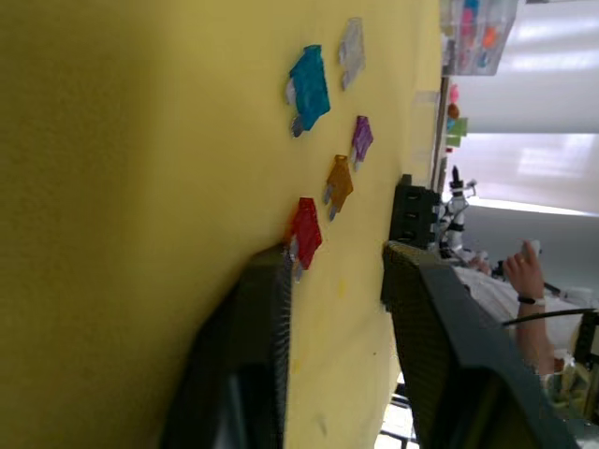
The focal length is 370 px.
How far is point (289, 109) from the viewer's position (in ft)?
0.32

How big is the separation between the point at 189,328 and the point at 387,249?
0.06 meters

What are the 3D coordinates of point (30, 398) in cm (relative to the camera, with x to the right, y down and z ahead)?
(-3.4, 2.3, 4.5)

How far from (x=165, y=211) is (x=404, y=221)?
0.24 m

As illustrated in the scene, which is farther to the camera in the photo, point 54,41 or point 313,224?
point 313,224

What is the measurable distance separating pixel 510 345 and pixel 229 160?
2.40 inches

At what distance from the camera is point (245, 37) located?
74 mm

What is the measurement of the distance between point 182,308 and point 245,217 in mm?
25

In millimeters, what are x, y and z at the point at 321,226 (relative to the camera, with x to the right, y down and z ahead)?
(8, 3, 132)

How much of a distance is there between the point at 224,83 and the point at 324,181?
0.221 feet

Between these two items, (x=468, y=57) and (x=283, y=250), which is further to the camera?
(x=468, y=57)

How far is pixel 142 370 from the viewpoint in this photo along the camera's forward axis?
0.06 meters

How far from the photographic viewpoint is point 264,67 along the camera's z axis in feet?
0.27

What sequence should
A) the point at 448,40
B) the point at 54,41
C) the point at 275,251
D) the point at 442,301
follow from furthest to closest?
1. the point at 448,40
2. the point at 275,251
3. the point at 442,301
4. the point at 54,41

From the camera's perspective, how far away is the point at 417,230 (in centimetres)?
27.6

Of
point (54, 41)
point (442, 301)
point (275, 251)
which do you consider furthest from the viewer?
point (275, 251)

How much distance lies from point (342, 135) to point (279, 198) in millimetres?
57

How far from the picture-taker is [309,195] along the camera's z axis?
11.8 cm

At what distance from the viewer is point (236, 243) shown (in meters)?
0.08

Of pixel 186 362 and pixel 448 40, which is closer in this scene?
pixel 186 362

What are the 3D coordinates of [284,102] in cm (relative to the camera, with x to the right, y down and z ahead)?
(-0.4, -3.0, 9.4)

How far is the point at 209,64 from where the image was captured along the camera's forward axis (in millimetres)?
65

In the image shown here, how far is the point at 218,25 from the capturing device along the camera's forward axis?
0.215 ft
